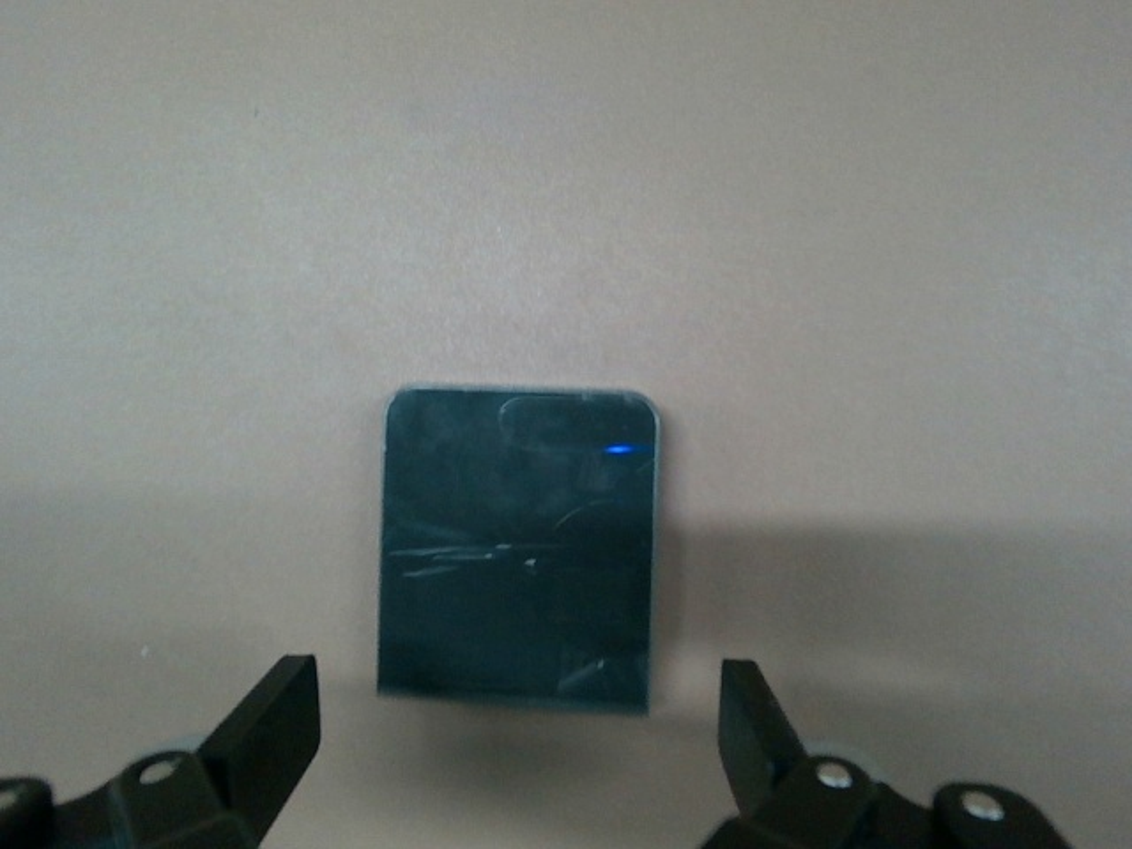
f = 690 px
is the phone over 20 cm wide
No.
If I'm looking through this camera, how far away is the phone? Reply in plain English.
The depth of the phone is 18.0 cm.
Compute the depth of the brown table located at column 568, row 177 in camera coordinates. Reply in plain English.
Looking through the camera, the brown table is about 19.4 cm away.
how far apart the brown table and the phone located at column 515, row 549
Reply in plain English.
The estimated distance from the phone to the brown table is 10.5 cm.
